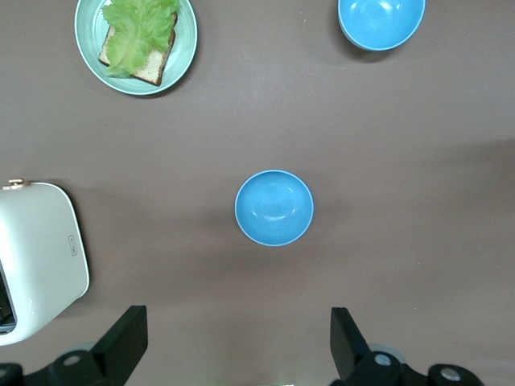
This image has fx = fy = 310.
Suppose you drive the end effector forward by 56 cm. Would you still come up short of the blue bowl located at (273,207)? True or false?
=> False
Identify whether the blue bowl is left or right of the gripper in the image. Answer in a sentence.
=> The blue bowl lies to the gripper's right.
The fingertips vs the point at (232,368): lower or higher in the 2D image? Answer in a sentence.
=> The fingertips are higher in the 2D image.
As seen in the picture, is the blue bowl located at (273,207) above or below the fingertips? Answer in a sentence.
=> The blue bowl located at (273,207) appears above the fingertips in the picture.
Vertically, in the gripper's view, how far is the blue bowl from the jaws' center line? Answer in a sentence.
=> From the hand camera's perspective, the blue bowl is offset from the gripper centerline by 0.6 cm up.
